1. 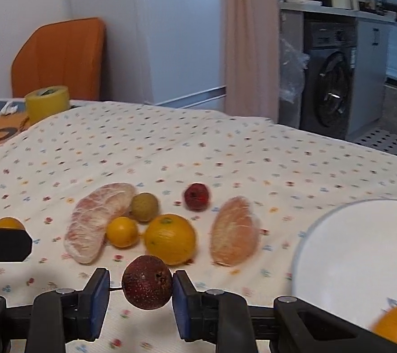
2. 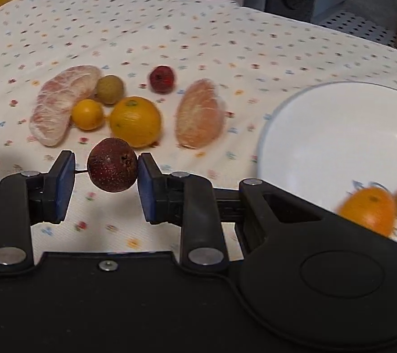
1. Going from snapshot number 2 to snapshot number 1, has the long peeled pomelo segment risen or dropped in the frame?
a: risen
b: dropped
b
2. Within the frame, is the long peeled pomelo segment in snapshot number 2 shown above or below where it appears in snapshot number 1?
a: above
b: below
a
